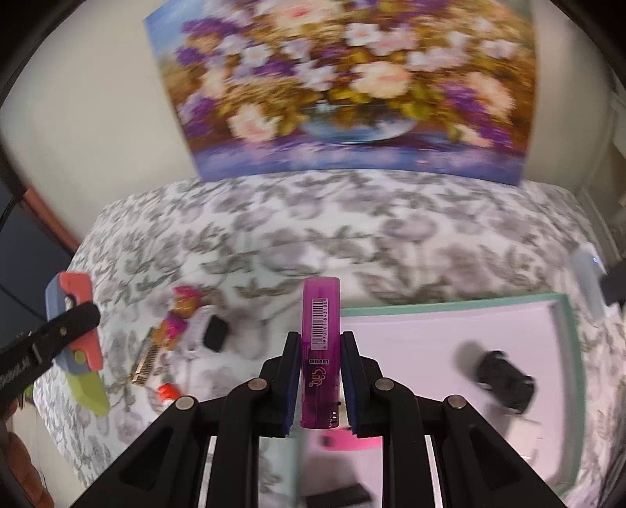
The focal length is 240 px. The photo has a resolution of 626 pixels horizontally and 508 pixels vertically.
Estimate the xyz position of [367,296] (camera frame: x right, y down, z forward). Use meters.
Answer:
(0.050, 0.021, 0.240)

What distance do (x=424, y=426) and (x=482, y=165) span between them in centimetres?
38.1

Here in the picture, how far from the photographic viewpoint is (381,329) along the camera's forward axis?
21.8 cm

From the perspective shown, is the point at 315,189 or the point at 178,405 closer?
the point at 178,405

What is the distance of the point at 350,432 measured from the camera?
13.9 cm

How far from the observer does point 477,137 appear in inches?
9.86

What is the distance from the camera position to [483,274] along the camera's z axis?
225mm

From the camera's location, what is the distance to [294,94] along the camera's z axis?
0.27 m

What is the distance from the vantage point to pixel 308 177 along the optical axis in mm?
358

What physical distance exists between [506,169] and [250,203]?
419 mm

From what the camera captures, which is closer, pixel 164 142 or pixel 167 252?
pixel 167 252

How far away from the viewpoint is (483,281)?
0.22m

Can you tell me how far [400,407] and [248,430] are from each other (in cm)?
4.8

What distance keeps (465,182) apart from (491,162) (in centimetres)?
6.1

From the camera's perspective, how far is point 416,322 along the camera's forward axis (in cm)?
21.4

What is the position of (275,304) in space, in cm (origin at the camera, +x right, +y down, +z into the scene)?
(-4.5, 3.1, 25.5)

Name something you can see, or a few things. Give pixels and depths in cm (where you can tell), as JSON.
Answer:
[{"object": "purple lighter", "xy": [320, 344], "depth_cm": 11.6}, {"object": "black toy car", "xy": [503, 381], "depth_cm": 14.4}, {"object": "teal-rimmed tray", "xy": [569, 351]}]

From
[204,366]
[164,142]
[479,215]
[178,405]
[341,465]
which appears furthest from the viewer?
[164,142]
